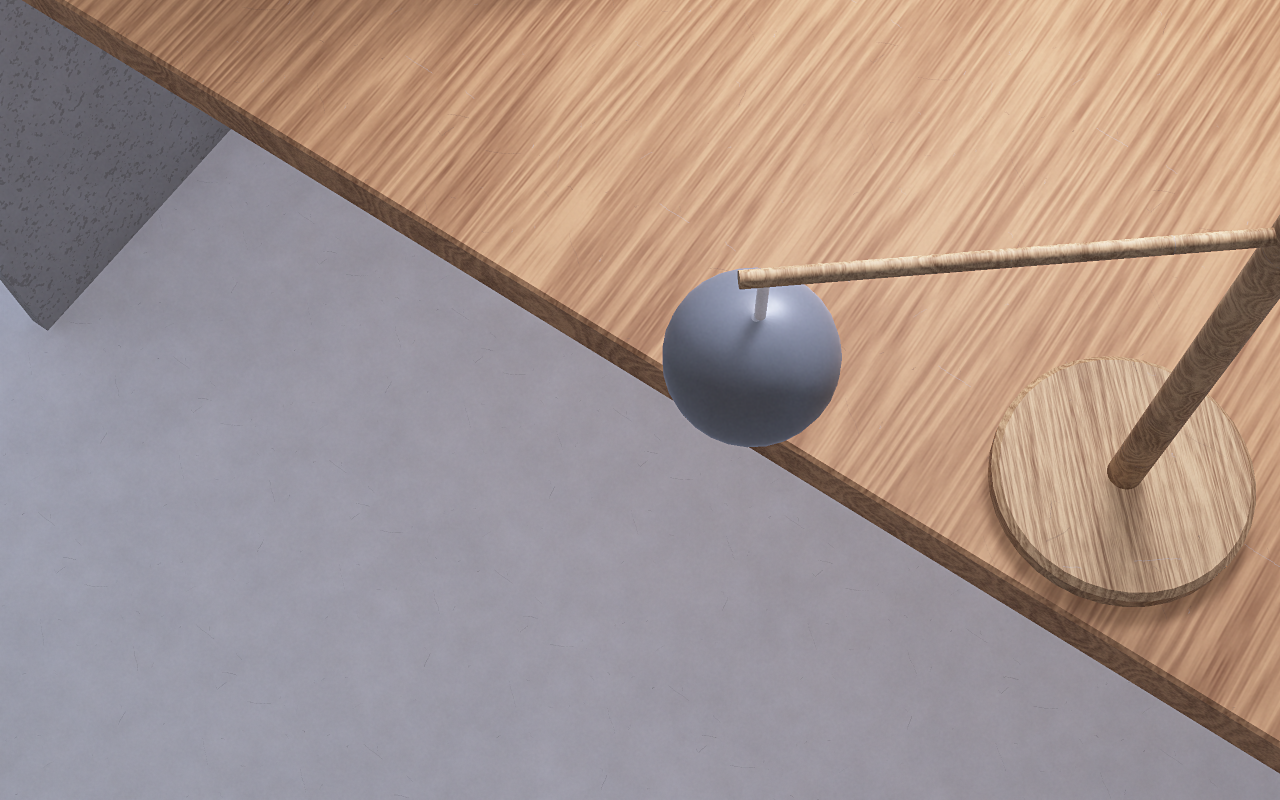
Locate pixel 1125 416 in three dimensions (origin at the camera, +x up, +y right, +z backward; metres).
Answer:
(-0.007, 0.213, -0.718)

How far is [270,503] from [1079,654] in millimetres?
763

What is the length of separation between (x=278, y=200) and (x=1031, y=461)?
1138 mm

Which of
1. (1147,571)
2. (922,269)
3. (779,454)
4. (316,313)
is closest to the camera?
(922,269)

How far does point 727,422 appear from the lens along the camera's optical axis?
539 mm

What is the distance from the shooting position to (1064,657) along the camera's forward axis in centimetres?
148.2

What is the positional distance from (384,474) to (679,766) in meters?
0.39

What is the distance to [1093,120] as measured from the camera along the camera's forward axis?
79.5 centimetres

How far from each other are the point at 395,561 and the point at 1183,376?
1.03 meters

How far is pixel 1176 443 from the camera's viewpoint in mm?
712

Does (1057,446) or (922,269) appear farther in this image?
(1057,446)

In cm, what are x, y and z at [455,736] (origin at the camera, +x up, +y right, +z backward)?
(-30.0, -16.5, -146.1)

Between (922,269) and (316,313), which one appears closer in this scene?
(922,269)

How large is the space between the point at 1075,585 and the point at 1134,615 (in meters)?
0.03

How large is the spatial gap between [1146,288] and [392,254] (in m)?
1.02

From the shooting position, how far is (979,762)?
56.92 inches

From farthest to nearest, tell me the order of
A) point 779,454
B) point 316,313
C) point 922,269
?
point 316,313, point 779,454, point 922,269

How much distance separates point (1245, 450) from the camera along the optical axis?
71.2 centimetres

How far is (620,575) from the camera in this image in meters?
1.52

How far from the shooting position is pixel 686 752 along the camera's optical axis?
57.19 inches

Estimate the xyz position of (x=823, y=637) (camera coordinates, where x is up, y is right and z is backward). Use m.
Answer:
(-0.216, 0.167, -1.493)

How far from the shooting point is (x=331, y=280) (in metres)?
1.65

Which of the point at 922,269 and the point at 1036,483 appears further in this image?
the point at 1036,483
